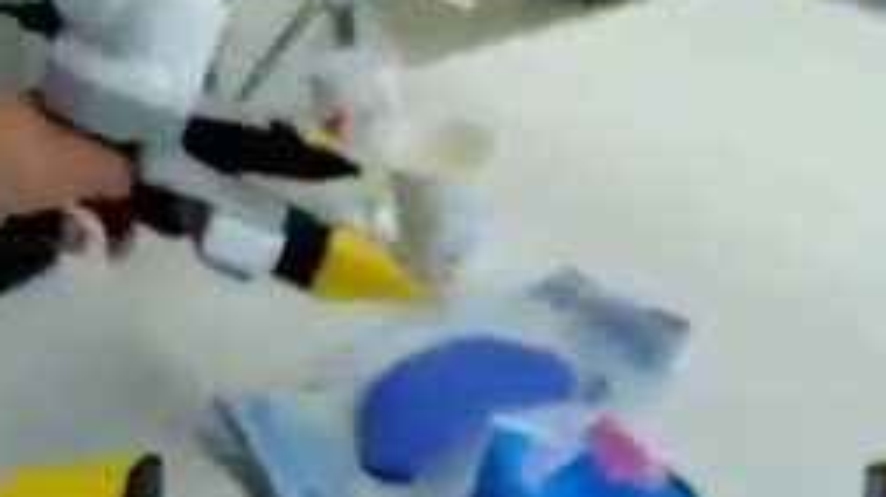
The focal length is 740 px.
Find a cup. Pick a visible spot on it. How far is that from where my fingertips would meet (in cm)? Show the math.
Where the fingertips would meet: pixel (561, 442), depth ≈ 12.8 cm
Cup: pixel (432, 225), depth ≈ 41.6 cm
Forward = object depth − fingertip depth = 41.6 − 12.8 = 28.8 cm
Right of the fingertips ≈ -4.9 cm
Down from the fingertips ≈ -0.7 cm
Distance = √(forward² + right² + down²) = √(28.8² + (-4.9)² + (-0.7)²) = 29.2 cm
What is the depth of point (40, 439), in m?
0.309
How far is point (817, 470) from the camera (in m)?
0.296
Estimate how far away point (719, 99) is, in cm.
69.2
